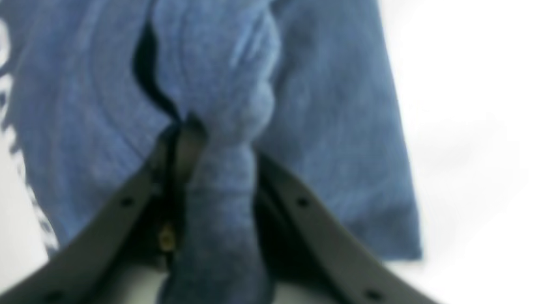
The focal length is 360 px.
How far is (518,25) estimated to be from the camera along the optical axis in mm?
293

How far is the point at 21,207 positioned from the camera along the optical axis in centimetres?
22.0

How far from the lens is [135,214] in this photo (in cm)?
7.6

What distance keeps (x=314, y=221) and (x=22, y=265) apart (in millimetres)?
231

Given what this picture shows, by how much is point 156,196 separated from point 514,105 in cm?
28.5

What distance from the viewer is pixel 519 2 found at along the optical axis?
29.6 centimetres

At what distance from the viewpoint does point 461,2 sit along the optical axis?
0.29 m

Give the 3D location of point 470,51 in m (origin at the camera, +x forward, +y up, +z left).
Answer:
(0.285, 0.072, -0.141)

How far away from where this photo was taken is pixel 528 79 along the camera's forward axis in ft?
0.94

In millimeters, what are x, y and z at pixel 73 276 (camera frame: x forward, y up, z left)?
(57, -22, 34)

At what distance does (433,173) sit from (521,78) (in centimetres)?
9.7

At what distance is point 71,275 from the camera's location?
57 millimetres

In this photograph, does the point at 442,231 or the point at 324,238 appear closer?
the point at 324,238

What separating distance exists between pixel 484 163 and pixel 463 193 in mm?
26

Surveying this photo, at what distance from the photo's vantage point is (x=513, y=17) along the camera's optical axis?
293mm

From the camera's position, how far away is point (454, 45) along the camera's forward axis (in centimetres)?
28.3

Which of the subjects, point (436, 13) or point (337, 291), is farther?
point (436, 13)

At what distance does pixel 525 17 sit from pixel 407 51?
0.09 metres

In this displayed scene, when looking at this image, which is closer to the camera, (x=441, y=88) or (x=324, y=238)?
(x=324, y=238)

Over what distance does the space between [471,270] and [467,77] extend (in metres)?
0.14

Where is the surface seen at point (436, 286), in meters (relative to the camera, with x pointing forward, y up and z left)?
(0.257, -0.091, -0.110)
